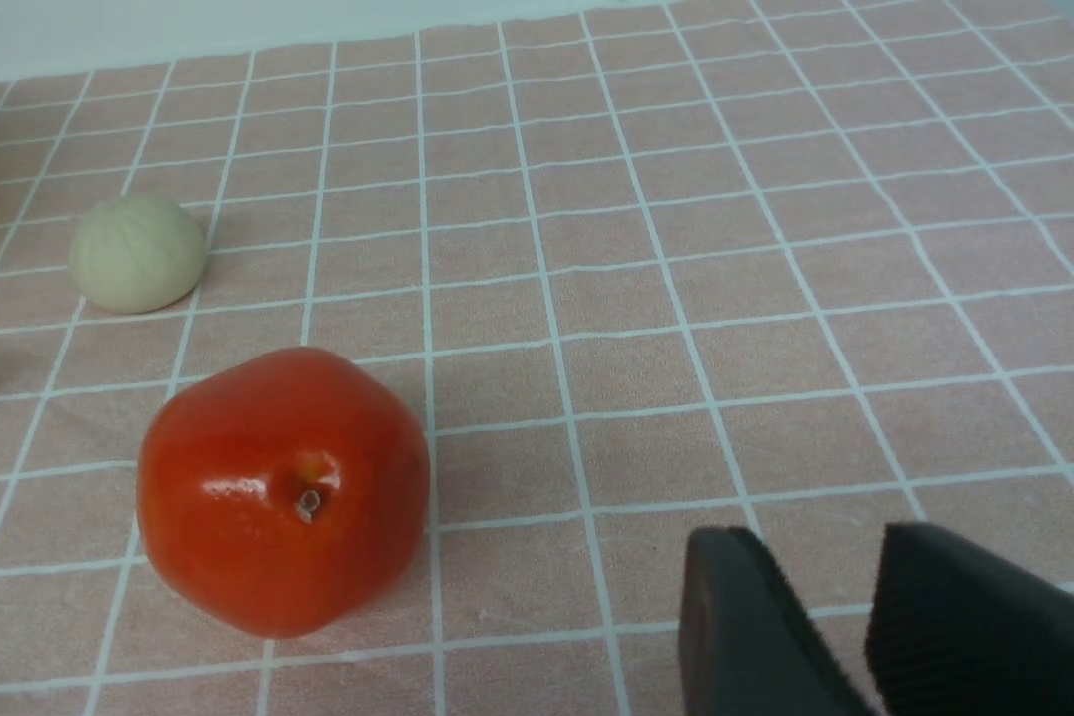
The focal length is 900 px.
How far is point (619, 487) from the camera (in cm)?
29.4
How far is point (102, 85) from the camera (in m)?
0.532
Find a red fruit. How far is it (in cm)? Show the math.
Pixel: (283, 490)
Edges: (150, 560), (418, 426)
Size in pixels = sqrt((418 - 150)^2 + (560 - 426)^2) = 300 px
True size: about 7.8 cm
Distance = focal length * true size / size in pixels = 900 * 7.8 / 300 = 23.4 cm
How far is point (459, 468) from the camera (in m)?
0.306
